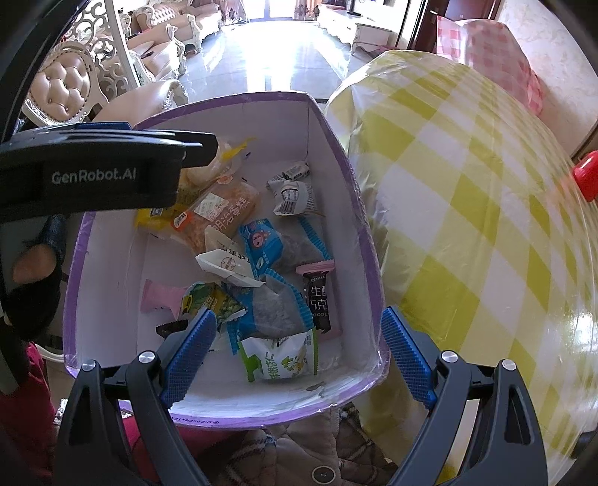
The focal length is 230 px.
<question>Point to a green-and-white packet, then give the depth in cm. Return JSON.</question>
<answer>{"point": [279, 358], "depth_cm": 19.3}</answer>
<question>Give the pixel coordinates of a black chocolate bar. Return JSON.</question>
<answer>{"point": [318, 300]}</answer>
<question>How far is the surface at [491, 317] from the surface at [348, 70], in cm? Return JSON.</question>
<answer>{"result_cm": 262.9}</answer>
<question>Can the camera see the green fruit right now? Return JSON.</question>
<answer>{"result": false}</answer>
